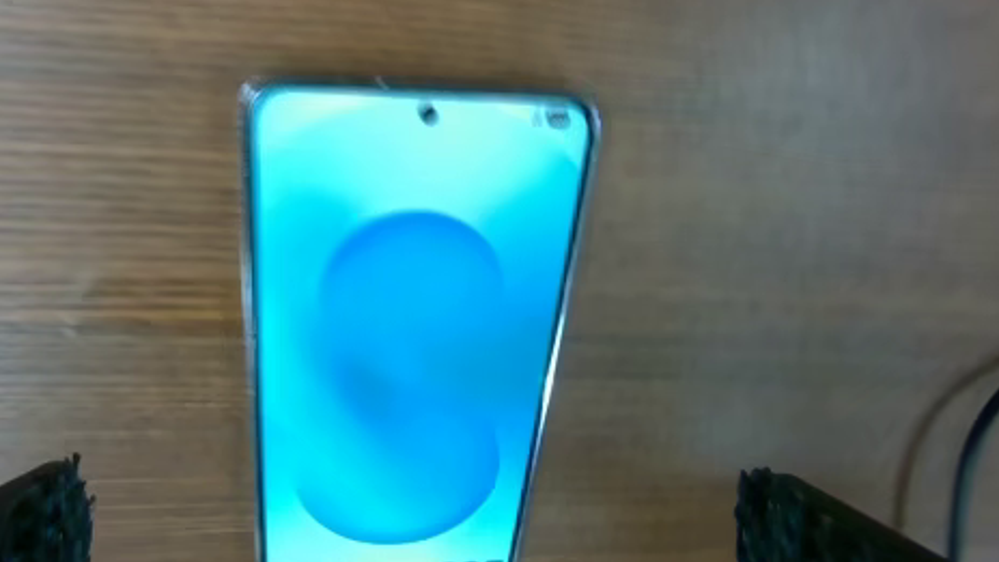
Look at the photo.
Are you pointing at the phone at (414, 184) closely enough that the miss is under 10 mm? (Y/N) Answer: N
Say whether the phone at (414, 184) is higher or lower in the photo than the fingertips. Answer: In the photo, the phone at (414, 184) appears higher than the fingertips.
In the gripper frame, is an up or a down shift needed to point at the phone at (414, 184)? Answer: The gripper should go up.
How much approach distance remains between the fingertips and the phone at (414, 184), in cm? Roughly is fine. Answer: 6 cm ahead.
